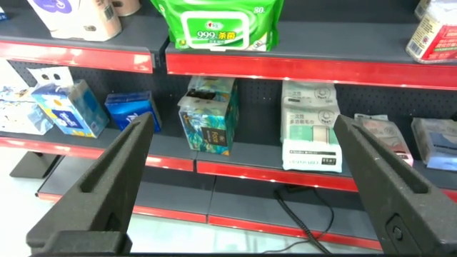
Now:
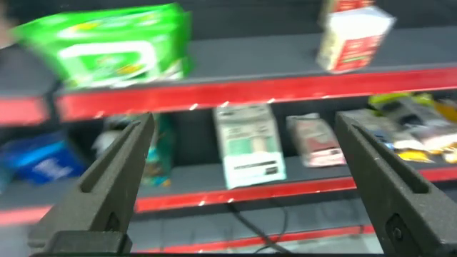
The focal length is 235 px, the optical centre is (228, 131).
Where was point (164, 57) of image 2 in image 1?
[256, 28]
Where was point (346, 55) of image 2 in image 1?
[442, 43]
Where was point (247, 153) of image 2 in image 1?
[306, 140]
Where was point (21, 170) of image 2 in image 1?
[117, 118]
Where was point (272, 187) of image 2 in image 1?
[325, 177]
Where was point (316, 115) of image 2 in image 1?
[386, 117]
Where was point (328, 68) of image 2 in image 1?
[418, 56]
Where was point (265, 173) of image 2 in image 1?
[322, 162]
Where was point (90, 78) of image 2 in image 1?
[194, 40]
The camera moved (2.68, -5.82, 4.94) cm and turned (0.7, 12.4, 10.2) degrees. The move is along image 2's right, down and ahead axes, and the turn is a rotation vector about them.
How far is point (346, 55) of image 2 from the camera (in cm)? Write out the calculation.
Same point in image 1: (442, 43)
Lens distortion: small
Corrected for the turn = (442, 43) rotated by (-0.7, -12.4, -10.2) degrees = (348, 31)
Disparity in y = 31 - 55 = -24 px
Pixels from centre = 31 - 131 = -100 px
Depth = (focal length * move down - pixels from centre * move ahead) / disparity = (235 * (-5.82) - (-100) * 4.94) / (-24) = (-1367.7 - (-494)) / (-24) = -873.7 / (-24) = 36.4 cm
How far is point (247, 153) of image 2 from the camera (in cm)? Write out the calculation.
Same point in image 1: (306, 140)
Lens distortion: small
Corrected for the turn = (306, 140) rotated by (-0.7, -12.4, -10.2) degrees = (253, 133)
Disparity in y = 133 - 153 = -20 px
Pixels from centre = 133 - 131 = 2 px
Depth = (focal length * move down - pixels from centre * move ahead) / disparity = (235 * (-5.82) - 2 * 4.94) / (-20) = (-1367.7 - 9.88) / (-20) = -1377.58 / (-20) = 68.9 cm
